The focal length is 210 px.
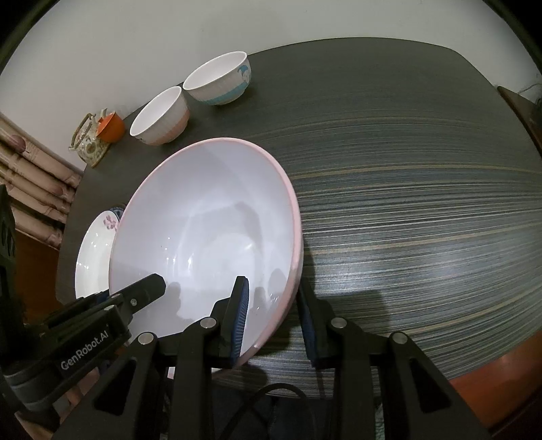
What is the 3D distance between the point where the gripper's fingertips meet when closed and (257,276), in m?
0.040

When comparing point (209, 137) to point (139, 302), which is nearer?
point (139, 302)

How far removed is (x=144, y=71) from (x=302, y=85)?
0.430 meters

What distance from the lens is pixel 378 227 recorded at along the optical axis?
0.158 m

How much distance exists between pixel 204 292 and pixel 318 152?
6.99 inches

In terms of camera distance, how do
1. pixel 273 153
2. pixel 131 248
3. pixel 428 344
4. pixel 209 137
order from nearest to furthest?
pixel 428 344
pixel 131 248
pixel 273 153
pixel 209 137

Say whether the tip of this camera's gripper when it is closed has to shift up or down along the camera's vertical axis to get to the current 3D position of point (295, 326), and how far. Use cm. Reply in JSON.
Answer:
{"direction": "down", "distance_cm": 4.1}

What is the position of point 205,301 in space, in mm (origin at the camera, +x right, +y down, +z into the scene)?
(-61, 67, 176)

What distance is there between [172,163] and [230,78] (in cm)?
17.7

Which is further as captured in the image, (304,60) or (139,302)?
(304,60)

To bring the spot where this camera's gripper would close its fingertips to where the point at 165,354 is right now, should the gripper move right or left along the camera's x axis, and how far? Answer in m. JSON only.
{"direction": "left", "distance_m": 0.042}

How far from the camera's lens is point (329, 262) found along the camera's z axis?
0.161 meters

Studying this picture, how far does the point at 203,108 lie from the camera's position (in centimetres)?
30.8

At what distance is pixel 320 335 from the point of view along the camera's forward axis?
7.1cm

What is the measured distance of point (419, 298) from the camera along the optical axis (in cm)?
12.8

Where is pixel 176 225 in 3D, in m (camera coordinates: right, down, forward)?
(-0.094, -0.002, 0.190)

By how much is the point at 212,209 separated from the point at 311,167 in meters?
0.103

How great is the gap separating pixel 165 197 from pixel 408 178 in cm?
23.0

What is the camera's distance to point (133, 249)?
16.2cm

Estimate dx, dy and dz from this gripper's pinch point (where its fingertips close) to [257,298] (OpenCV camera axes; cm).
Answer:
(-1.3, 2.0, 3.0)

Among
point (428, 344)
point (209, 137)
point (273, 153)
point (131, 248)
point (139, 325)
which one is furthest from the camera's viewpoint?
point (209, 137)

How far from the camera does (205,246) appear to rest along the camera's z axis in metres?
0.192

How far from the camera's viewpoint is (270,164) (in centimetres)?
12.2

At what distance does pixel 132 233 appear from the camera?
162 millimetres

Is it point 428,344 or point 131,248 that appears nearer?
point 428,344

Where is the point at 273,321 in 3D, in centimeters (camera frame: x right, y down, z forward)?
(0.1, 4.4, 9.0)

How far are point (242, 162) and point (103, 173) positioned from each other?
18.37 inches
